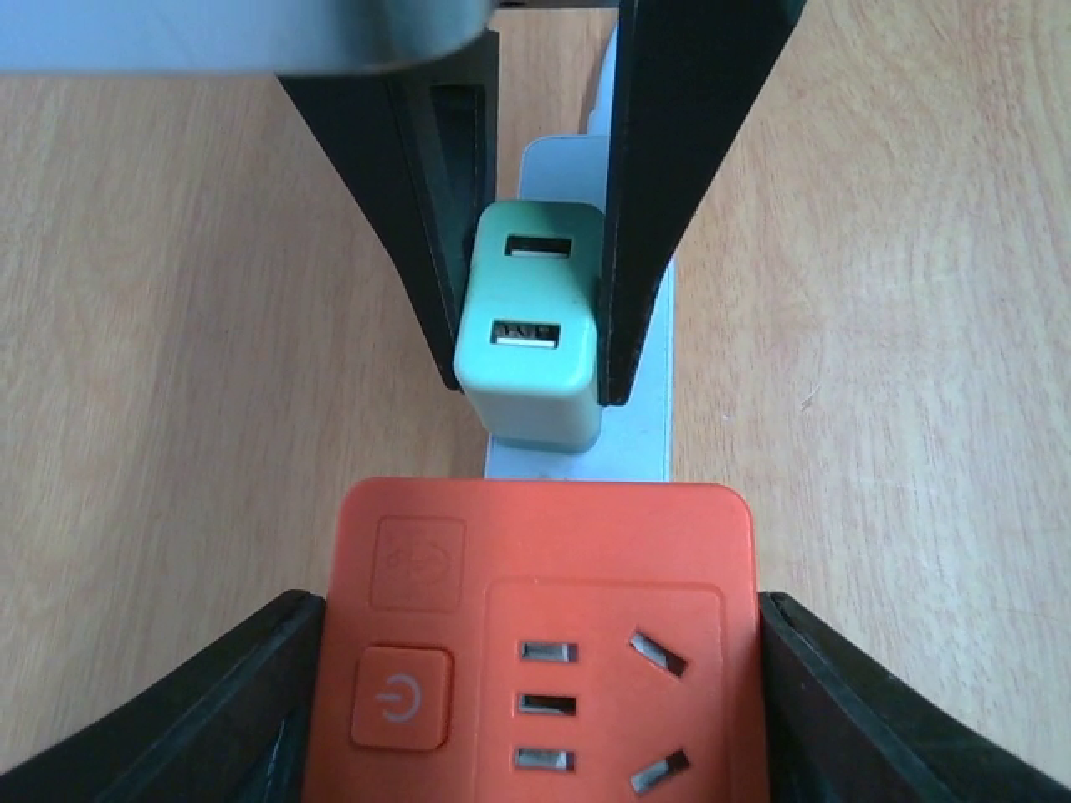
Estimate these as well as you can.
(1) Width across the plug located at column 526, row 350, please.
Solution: About 2.4cm.
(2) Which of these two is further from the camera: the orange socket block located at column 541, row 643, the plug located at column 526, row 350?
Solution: The plug.
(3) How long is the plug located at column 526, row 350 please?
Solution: About 5.2cm.
